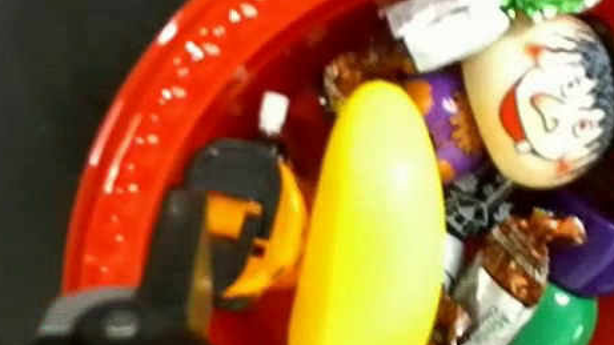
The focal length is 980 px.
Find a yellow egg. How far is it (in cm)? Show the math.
Pixel: (365, 304)
Edge pixels: (307, 233), (439, 262)
Span in pixels = sqrt((439 - 307)^2 + (262 - 233)^2) = 135 px
Actual span: about 2.8 cm
Distance = focal length * actual span / span in pixels = 980 * 2.8 / 135 = 20.3 cm
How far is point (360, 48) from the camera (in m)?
0.223
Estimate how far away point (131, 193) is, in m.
0.193
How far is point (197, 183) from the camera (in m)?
0.201
